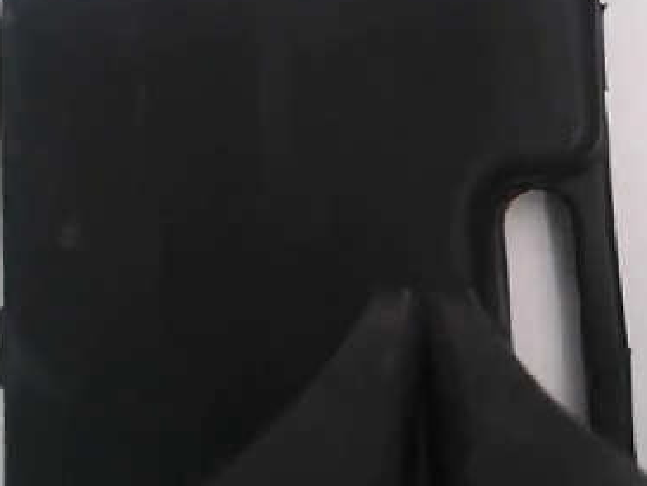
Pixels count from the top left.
[request] In the actual world, the spot at <410, 362> is how far from the spot at <507, 40>? Answer in a sentence.
[reply] The segment joining the spot at <410, 362> and the spot at <507, 40> has a length of 18.4 cm.
[request] I'd like to know which is nearer the camera: the spot at <507, 40> or the spot at <500, 428>. Answer in a sentence.
[reply] Checking the spot at <507, 40> against the spot at <500, 428>, the one with less depth is the spot at <500, 428>.
[request] Between the spot at <422, 108> and the spot at <410, 362>, what's closest to the camera? Answer in a sentence.
[reply] Of the two, the spot at <422, 108> and the spot at <410, 362>, the one nearest the camera is the spot at <410, 362>.
[request] Need depth of the spot at <405, 203> from the camera. Answer in a sentence.
[reply] In this image, the depth of the spot at <405, 203> is roughly 27.0 cm.
[request] distance camera the spot at <248, 234>
Answer in a sentence.
[reply] Judging by eye, the spot at <248, 234> is 28.5 cm from the camera.
[request] How far into the scene is the spot at <260, 429>, counting from the camera? Answer in a sentence.
[reply] The depth of the spot at <260, 429> is 28.5 cm.
